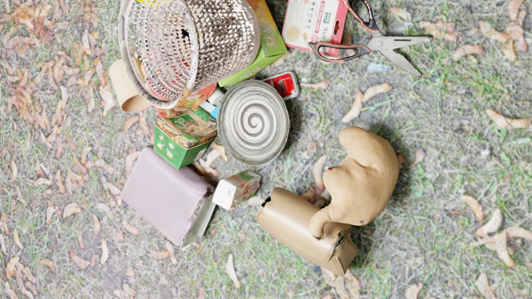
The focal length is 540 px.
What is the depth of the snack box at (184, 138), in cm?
117.6
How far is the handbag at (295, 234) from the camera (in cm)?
103.4
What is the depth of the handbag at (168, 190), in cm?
119.9
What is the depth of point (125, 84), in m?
1.182
